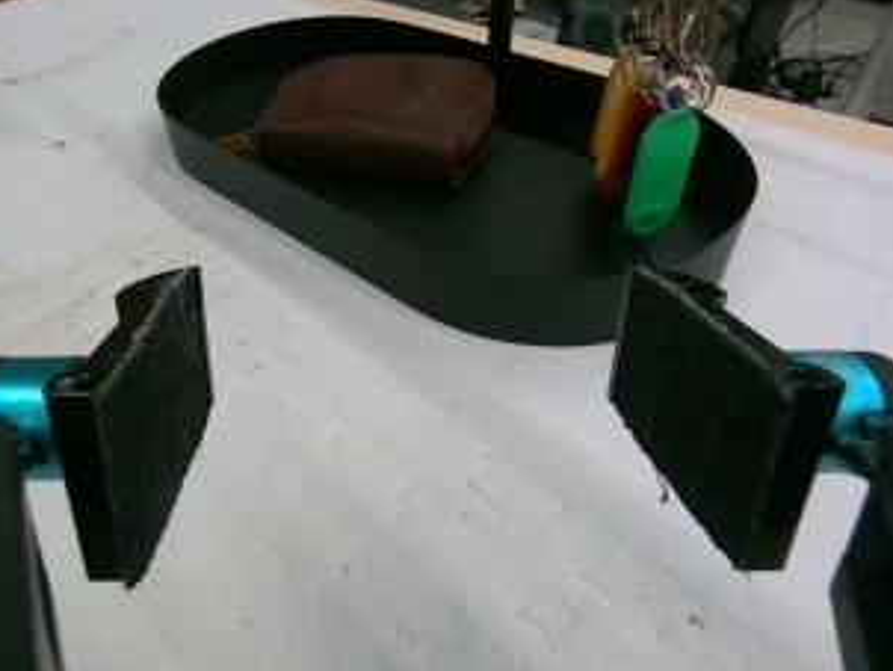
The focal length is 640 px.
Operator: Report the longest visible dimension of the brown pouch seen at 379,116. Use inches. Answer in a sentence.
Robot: The longest visible dimension of the brown pouch seen at 379,116 is 4.2 in.
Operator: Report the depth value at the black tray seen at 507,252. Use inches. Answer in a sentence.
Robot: The estimated depth of the black tray seen at 507,252 from the camera is 10.1 in.
